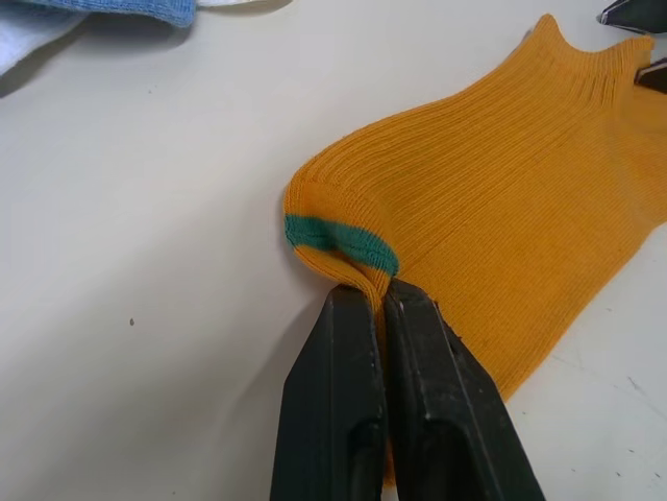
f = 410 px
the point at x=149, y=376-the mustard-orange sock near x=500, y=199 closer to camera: the point at x=149, y=376
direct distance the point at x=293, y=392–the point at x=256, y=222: 6 cm
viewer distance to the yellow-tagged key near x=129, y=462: yellow-tagged key not found
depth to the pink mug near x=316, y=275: not in view
